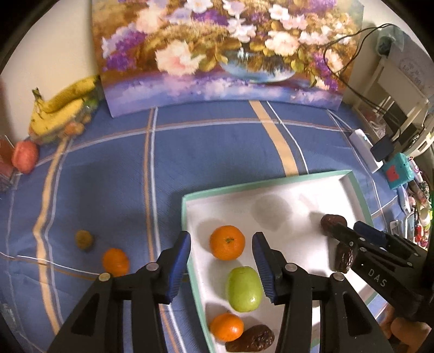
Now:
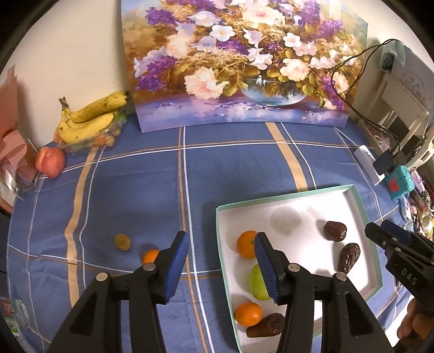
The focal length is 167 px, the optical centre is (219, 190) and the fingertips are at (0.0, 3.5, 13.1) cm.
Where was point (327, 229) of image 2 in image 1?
[323, 223]
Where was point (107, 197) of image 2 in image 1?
[72, 190]
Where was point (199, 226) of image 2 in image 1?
[166, 220]
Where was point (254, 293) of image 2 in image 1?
[232, 304]
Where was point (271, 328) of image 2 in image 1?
[255, 343]
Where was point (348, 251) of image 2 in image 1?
[345, 249]
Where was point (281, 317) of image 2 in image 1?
[266, 330]
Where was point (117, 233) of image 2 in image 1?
[79, 230]
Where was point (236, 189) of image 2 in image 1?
[211, 175]
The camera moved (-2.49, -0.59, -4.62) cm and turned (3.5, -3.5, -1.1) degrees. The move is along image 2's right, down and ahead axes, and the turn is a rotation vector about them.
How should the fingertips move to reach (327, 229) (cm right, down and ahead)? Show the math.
Same point in image 1: (323, 223)
Lens distortion: too large to triangulate
Depth by eye ~ 23.5 cm
Right of the camera ~ 18.3 cm
Down from the camera ~ 6.6 cm
Offset = (right, down, depth) - fingertips = (18.3, 6.6, 23.5) - (0.0, 3.5, 13.1) = (18.3, 3.1, 10.4) cm
Is that point where the fingertips would close? no
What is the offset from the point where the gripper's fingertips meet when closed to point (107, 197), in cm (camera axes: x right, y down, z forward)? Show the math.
Same point in image 1: (72, 190)
Lens distortion: too large to triangulate
Depth by eye ~ 25.7 cm
Right of the camera ~ -20.6 cm
Down from the camera ~ 1.2 cm
Offset = (right, down, depth) - fingertips = (-20.6, 1.2, 25.7) - (0.0, 3.5, 13.1) = (-20.6, -2.3, 12.6) cm
Is that point where the fingertips would close? no
